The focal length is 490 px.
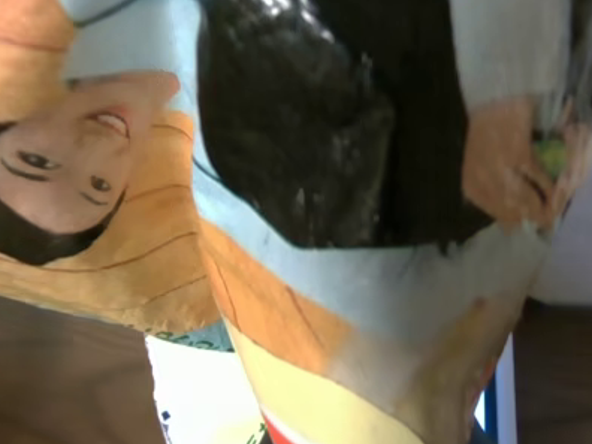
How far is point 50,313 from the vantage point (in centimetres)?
47.5

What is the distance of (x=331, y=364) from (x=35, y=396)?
1.413ft

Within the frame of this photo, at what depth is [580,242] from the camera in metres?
0.25

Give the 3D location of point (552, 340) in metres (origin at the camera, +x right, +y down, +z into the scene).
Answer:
(0.160, 0.074, 0.286)

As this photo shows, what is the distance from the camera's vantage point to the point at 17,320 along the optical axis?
48.6 centimetres

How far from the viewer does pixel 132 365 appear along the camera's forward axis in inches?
15.68

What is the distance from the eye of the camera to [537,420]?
0.858ft

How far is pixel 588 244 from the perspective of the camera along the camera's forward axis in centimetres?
24.6

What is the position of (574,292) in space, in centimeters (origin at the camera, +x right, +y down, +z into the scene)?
(17.4, 4.4, 28.3)

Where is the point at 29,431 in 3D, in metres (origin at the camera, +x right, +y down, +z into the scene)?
(-0.199, 0.158, 0.393)

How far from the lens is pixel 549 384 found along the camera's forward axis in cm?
27.1

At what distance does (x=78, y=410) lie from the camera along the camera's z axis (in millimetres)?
388

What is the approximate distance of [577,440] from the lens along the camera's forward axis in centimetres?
24.7
